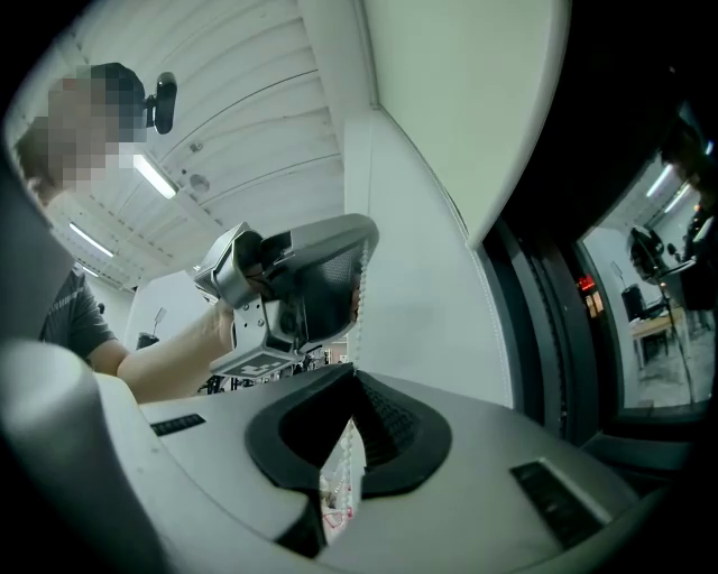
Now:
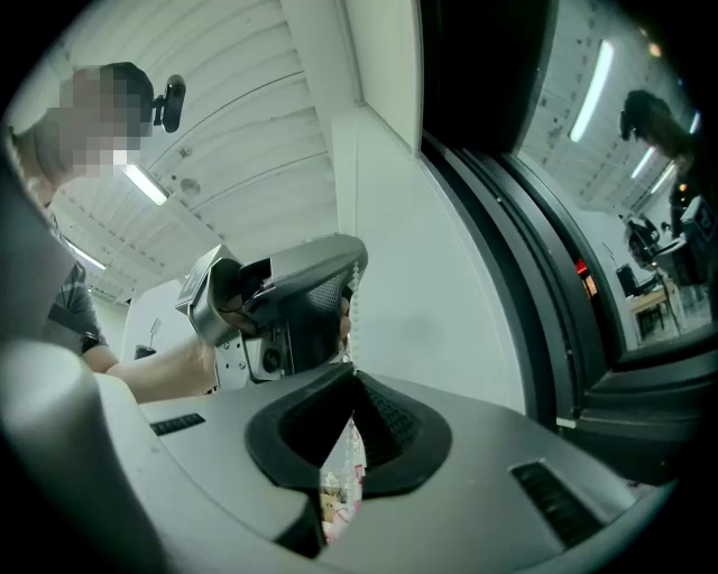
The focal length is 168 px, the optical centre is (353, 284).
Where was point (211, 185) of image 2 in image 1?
[221, 182]
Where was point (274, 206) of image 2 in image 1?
[283, 206]
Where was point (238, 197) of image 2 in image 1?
[247, 195]
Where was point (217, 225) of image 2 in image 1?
[225, 221]
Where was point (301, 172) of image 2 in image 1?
[312, 173]
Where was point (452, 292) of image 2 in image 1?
[458, 339]
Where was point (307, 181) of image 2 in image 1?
[318, 182]
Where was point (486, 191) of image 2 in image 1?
moved
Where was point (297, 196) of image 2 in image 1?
[307, 197]
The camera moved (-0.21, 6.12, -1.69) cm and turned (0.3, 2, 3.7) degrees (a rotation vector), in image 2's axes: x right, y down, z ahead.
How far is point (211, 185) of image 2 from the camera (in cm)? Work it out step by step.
Match in image 1: (221, 182)
Lens distortion: too large to triangulate
Depth ≈ 121.8 cm
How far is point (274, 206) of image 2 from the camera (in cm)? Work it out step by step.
Match in image 1: (283, 206)
Lens distortion: too large to triangulate
Depth ≈ 163.4 cm
